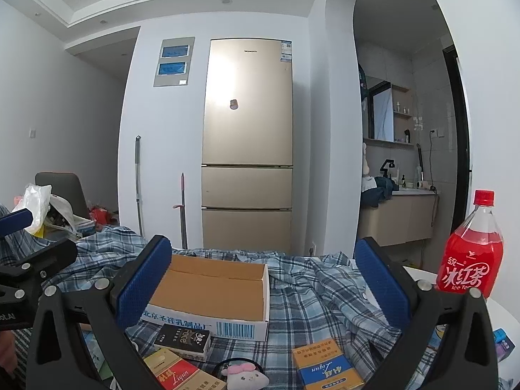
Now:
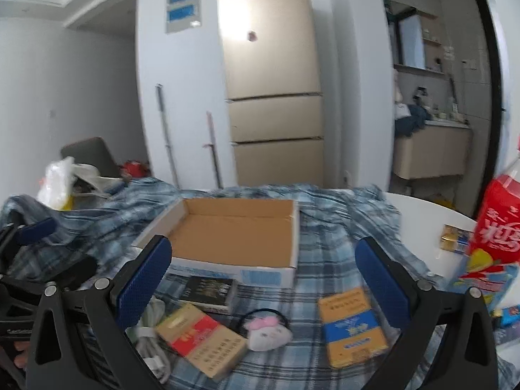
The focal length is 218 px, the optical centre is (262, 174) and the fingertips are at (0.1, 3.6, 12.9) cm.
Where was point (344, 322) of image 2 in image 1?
[318, 366]
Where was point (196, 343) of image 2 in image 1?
[175, 384]
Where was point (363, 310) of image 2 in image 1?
[336, 355]
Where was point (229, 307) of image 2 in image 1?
[204, 355]
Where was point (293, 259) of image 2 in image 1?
[266, 315]
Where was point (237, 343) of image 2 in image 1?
[216, 385]
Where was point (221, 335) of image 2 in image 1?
[199, 378]
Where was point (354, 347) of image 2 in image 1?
[332, 387]
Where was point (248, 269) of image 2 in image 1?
[223, 321]
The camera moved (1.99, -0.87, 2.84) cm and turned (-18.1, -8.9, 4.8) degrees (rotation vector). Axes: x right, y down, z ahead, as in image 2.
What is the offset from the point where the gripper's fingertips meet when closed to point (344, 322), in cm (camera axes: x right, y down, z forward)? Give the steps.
Same point in image 1: (318, 366)
Lens distortion: too large to triangulate
Depth by eye ≈ 17.1 cm
Right of the camera ≈ 8.3 cm
Down from the camera ≈ 14.9 cm
Offset = (right, down, depth) - fingertips = (8.3, 14.9, 17.1) - (0.1, 3.6, 12.9) = (8.2, 11.3, 4.2) cm
Is that point where the fingertips would close? no
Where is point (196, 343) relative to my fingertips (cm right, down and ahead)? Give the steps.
Same point in image 1: (175, 384)
Lens distortion: too large to triangulate
Depth by eye ≈ 15.7 cm
Right of the camera ≈ -6.3 cm
Down from the camera ≈ 16.4 cm
Offset = (right, down, depth) - fingertips = (-6.3, 16.4, 15.7) - (0.1, 3.6, 12.9) = (-6.4, 12.8, 2.8) cm
Is that point where the fingertips would close? no
